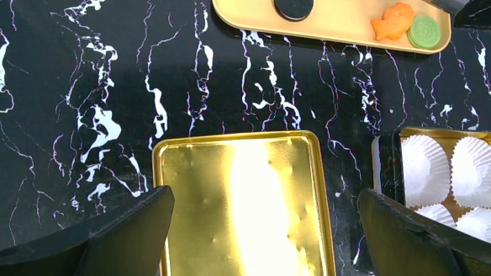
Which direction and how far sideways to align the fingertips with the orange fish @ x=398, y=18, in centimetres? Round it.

16 cm to the right, more or less.

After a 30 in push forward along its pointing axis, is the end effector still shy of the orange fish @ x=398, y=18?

no

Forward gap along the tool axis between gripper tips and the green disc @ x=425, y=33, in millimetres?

309 mm.

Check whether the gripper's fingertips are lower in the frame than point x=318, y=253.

No.

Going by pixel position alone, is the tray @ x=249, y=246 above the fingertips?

No.

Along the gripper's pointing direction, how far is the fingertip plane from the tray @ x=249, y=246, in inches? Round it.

3 in.

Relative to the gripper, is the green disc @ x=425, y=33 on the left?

no

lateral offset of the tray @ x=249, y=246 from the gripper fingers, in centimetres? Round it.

About 2 cm to the left.

